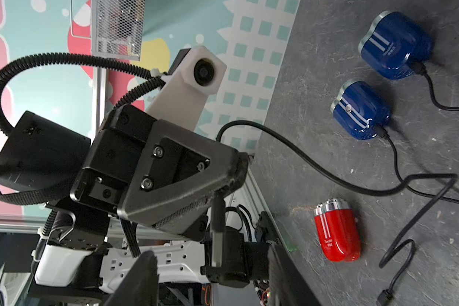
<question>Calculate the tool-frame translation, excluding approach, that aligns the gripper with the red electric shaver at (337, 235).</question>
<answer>right by 15.8 cm, down by 16.3 cm</answer>
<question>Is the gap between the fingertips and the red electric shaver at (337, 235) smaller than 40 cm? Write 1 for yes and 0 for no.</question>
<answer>1</answer>
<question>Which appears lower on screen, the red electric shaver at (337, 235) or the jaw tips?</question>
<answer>the jaw tips</answer>
